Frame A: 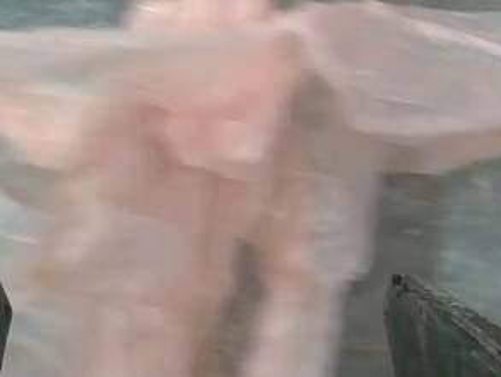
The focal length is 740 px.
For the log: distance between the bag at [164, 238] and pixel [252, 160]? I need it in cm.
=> 4.0
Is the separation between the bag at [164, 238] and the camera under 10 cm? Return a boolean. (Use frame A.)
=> false
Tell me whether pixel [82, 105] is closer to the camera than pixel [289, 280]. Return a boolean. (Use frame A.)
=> true
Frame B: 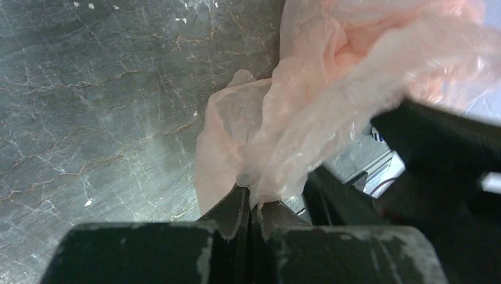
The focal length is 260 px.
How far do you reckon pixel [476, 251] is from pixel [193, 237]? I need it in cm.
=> 14.3
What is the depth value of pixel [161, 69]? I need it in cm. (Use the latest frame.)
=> 19.0
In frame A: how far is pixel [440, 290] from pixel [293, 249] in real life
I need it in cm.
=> 8.9
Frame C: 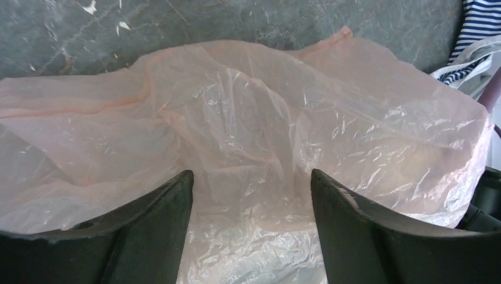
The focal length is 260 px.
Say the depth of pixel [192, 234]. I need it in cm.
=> 15.8
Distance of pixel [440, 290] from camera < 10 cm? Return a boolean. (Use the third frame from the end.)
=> false
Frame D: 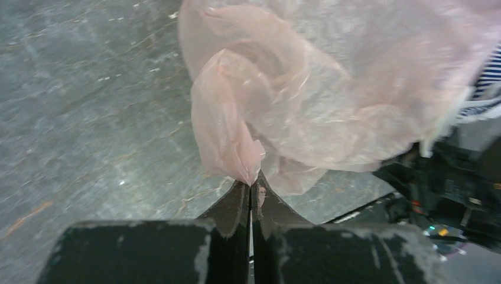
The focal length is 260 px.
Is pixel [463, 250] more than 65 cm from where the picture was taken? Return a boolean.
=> false
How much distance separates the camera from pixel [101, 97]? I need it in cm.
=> 31.5
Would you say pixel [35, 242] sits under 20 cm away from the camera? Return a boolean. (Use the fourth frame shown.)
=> false
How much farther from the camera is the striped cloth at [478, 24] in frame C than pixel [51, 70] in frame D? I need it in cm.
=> 12.8
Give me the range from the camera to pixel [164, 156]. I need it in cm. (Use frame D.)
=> 33.6
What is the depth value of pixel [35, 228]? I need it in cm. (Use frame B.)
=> 16.8
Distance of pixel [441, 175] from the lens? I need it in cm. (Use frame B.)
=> 15.6
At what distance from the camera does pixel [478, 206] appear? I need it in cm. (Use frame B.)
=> 13.6
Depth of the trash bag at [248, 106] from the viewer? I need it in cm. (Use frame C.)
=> 18.4
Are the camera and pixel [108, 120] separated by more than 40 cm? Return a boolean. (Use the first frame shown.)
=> false
